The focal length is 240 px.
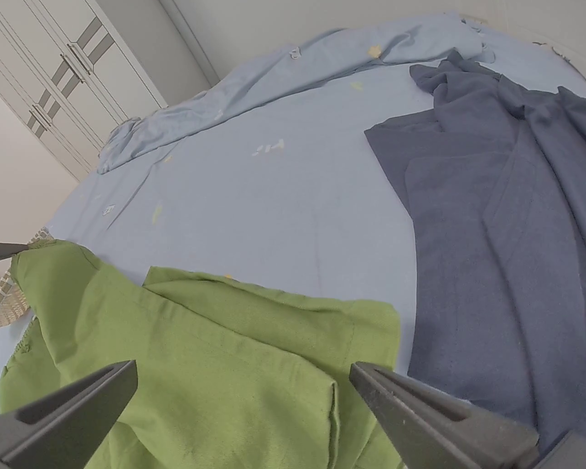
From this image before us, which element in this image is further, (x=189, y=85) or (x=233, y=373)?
(x=189, y=85)

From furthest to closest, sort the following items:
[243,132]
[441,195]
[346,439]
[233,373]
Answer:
[243,132]
[441,195]
[233,373]
[346,439]

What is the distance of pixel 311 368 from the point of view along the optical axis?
0.11 meters

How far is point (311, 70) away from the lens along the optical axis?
477 millimetres

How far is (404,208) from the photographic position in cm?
19.8

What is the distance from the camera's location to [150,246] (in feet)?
0.90

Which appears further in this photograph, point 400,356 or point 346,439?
point 400,356

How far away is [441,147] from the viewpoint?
21.9cm

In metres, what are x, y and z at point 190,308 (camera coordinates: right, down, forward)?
(-0.071, 0.052, 0.152)

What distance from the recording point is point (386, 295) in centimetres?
15.3

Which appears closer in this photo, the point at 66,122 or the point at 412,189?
the point at 412,189

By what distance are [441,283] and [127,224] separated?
43.6cm

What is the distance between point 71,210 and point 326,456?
98.0cm

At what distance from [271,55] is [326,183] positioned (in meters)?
0.64

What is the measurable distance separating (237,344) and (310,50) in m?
0.64

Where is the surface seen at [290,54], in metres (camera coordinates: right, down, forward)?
(0.013, -0.455, 0.528)

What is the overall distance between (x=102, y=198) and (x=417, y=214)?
715mm

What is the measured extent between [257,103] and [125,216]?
379 mm

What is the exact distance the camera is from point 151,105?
1.07 m

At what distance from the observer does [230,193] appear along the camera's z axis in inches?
11.56

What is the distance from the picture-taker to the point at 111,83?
0.95 meters

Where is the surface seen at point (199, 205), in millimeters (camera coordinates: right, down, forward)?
(-125, -41, 301)

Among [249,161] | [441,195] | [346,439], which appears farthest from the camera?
[249,161]
